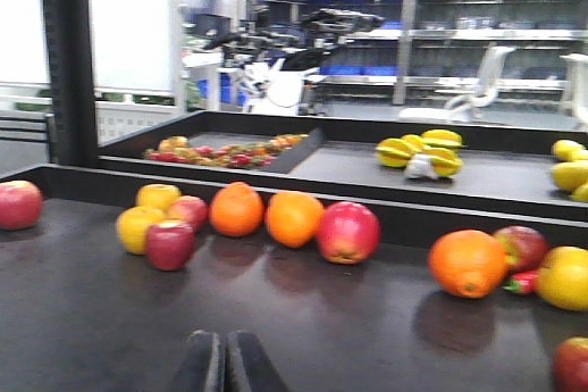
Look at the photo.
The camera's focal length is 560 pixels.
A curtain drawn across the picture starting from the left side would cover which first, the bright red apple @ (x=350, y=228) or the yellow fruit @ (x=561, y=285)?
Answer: the bright red apple
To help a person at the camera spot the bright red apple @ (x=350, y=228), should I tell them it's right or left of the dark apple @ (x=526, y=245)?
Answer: left
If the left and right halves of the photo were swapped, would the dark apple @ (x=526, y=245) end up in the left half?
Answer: yes
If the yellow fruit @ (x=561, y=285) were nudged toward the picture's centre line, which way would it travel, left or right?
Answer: left
